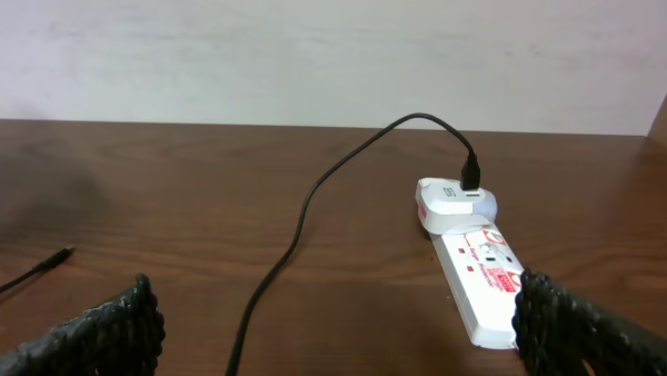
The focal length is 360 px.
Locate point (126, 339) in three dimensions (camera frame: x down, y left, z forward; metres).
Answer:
(0.033, 0.046, 0.079)

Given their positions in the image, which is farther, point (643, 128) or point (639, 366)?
point (643, 128)

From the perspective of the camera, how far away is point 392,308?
0.972 feet

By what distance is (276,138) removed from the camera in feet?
1.874

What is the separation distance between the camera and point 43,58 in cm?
55.0

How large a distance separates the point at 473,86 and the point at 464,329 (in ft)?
1.409

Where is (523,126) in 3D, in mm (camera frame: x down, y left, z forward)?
(-107, -329, 623)

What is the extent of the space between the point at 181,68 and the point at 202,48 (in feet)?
0.162

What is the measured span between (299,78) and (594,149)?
0.475 meters

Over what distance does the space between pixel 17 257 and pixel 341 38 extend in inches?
18.67

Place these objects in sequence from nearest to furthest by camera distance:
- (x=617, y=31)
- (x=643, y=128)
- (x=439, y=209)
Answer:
(x=439, y=209) < (x=617, y=31) < (x=643, y=128)

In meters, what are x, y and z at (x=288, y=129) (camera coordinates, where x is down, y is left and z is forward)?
(-0.098, 0.075, 0.602)

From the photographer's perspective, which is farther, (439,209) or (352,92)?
(352,92)

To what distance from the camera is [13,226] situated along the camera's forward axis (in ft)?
1.229

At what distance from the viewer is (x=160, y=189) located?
1.441 feet

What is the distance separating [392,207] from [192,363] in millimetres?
254

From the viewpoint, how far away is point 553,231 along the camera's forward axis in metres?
0.387

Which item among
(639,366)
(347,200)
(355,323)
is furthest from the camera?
(347,200)

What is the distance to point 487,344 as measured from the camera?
0.265 metres

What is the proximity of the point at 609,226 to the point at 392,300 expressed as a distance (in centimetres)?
27.7

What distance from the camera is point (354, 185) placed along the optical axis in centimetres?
45.7

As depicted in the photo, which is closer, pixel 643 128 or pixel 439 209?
pixel 439 209

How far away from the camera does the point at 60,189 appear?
0.435 meters
